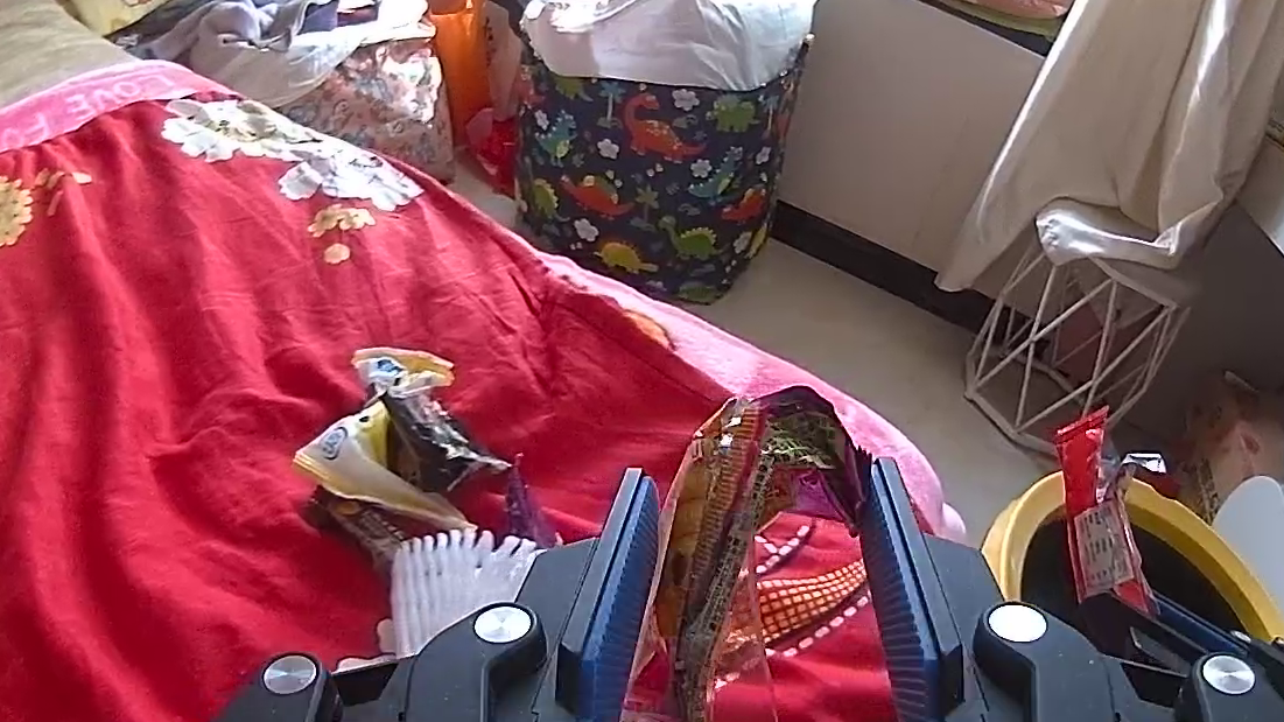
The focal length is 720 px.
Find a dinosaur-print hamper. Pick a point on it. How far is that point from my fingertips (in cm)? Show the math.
Where the fingertips would meet: pixel (748, 507), depth: about 13.1 cm
Dinosaur-print hamper: pixel (644, 180), depth: about 119.2 cm
Ahead = object depth - fingertip depth = 119.2 - 13.1 = 106.1 cm
Right of the fingertips: about -17.7 cm
Down from the fingertips: about -27.1 cm
Straight-line distance = sqrt(ahead^2 + right^2 + down^2) = sqrt(106.1^2 + (-17.7)^2 + (-27.1)^2) = 110.9 cm
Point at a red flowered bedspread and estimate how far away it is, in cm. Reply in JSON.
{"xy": [203, 322], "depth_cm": 28.3}
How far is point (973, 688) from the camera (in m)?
0.070
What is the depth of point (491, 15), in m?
1.450
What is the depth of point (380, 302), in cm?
34.4
